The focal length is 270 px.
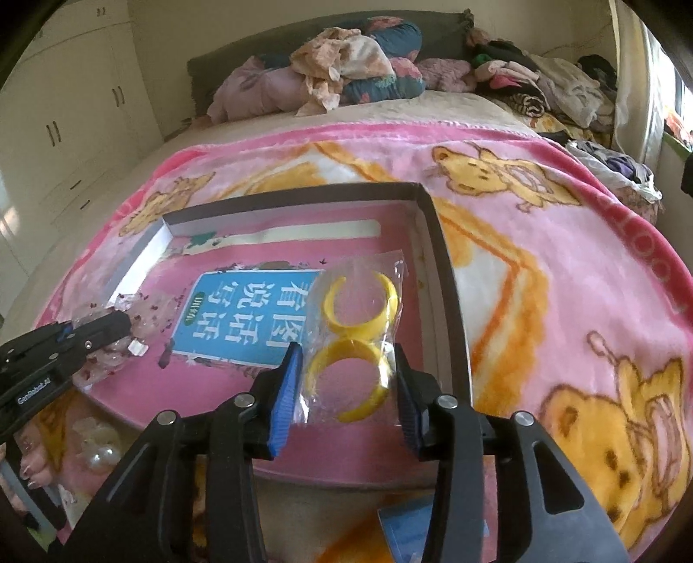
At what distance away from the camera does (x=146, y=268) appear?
243mm

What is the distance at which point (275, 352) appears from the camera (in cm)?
16.2

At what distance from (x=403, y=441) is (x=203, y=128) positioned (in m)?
1.705

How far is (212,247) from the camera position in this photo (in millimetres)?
255

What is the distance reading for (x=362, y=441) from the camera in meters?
0.119

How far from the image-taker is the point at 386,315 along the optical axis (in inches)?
4.30

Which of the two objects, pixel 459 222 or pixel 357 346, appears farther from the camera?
pixel 459 222

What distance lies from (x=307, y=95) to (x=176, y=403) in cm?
103.7

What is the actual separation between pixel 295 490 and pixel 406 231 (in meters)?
0.212

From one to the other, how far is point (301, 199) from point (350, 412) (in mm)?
206

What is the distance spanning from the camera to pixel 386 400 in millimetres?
93

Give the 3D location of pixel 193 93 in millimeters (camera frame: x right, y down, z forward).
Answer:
(-1242, -1579, 1504)

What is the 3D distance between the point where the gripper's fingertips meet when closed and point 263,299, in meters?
0.091

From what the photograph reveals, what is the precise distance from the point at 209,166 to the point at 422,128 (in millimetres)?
448

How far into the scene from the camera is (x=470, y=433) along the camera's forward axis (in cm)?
5.9

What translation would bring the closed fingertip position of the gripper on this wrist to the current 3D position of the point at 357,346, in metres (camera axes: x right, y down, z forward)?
(0.004, -0.012, -0.027)

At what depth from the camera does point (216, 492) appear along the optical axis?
39 millimetres

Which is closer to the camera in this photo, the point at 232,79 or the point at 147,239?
the point at 147,239

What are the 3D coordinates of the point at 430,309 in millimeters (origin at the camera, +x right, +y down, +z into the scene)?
(55, 16, 164)

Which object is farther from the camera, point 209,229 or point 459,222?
point 209,229

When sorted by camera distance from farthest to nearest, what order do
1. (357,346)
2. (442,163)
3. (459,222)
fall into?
(442,163) > (459,222) > (357,346)

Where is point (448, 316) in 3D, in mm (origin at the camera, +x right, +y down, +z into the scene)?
(56, 17, 134)

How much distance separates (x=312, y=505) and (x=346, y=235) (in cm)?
20.7

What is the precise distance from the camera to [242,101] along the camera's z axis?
992mm

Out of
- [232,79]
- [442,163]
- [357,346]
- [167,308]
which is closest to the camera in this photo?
[357,346]

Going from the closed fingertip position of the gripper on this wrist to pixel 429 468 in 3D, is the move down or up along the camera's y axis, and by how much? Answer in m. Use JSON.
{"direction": "down", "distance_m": 0.051}

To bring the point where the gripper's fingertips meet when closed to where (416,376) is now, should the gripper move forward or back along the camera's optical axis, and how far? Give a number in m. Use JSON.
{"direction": "back", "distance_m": 0.038}
